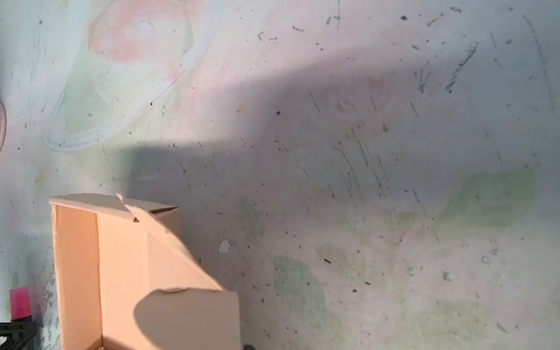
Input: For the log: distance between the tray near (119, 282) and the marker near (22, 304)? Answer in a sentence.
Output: Measured in 3D, the distance from the tray near (119, 282) to the marker near (22, 304) is 0.182 m.
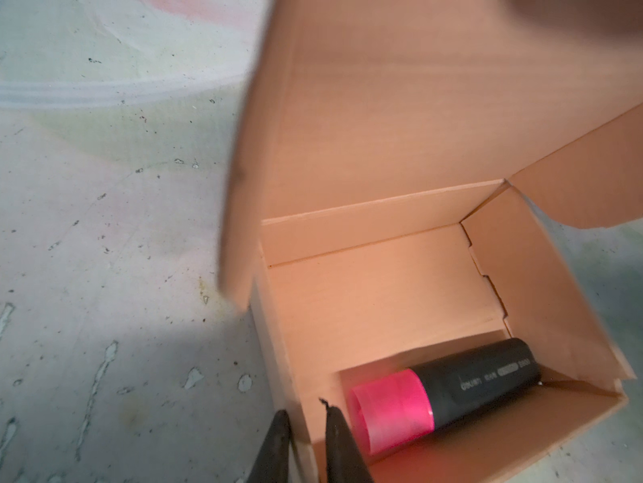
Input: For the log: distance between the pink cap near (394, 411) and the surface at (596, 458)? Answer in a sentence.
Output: Measured in 3D, the distance from the pink cap near (394, 411) to the surface at (596, 458) is 0.141 m.
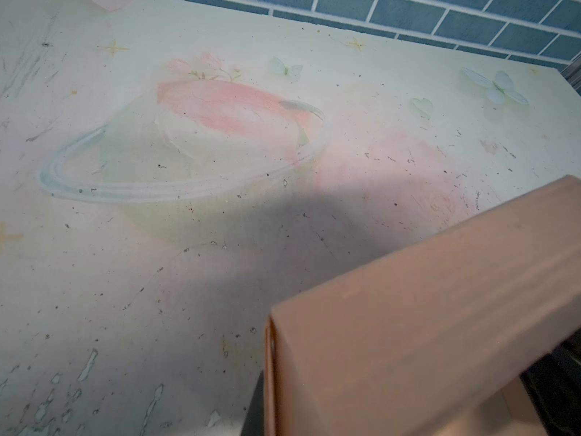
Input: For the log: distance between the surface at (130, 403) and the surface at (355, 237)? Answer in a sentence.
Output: Measured in 3D, the distance from the surface at (130, 403) to the surface at (355, 237) is 0.199 m.
